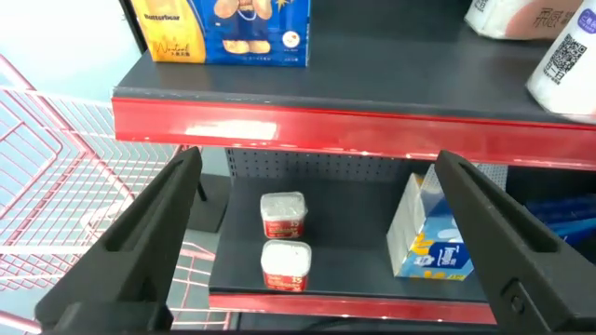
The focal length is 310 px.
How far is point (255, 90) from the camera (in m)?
0.282
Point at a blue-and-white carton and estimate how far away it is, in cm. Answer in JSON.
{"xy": [433, 233], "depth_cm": 48.0}
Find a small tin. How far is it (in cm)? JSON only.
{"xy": [282, 216], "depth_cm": 60.2}
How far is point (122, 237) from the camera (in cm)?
8.3
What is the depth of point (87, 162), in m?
0.799
